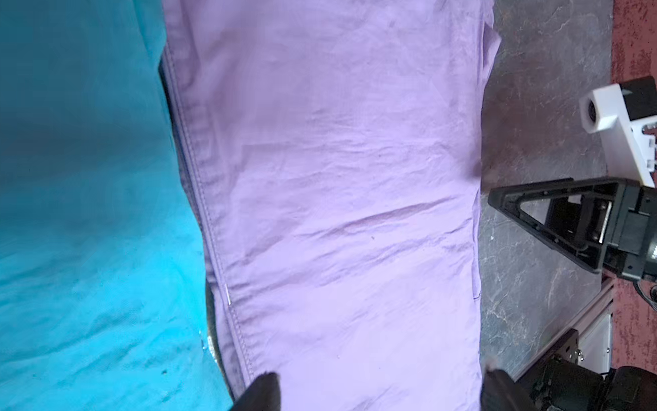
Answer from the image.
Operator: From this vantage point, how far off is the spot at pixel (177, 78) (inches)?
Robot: 6.5 in.
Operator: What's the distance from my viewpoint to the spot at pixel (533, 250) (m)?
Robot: 0.412 m.
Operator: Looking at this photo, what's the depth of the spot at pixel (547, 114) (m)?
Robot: 0.402 m.
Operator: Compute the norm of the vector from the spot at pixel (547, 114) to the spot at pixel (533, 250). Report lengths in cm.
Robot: 17.1 cm.
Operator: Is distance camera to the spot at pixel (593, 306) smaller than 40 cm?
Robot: No.
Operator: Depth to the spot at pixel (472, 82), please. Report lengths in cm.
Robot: 26.9 cm.
